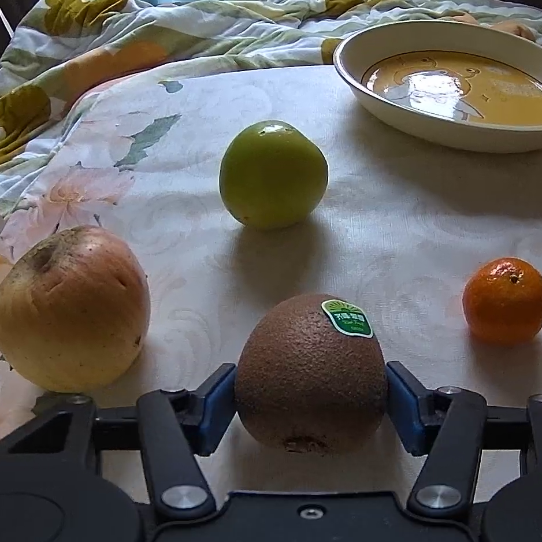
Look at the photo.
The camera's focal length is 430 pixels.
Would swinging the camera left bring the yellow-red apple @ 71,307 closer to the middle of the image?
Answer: yes
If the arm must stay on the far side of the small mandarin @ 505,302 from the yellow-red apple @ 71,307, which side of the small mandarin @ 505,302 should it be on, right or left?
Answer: right
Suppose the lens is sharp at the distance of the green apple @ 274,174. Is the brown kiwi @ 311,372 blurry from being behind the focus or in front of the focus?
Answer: in front of the focus
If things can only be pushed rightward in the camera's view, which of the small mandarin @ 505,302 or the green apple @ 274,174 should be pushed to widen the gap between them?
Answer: the small mandarin
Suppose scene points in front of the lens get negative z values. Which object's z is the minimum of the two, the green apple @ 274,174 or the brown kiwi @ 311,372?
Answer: the green apple
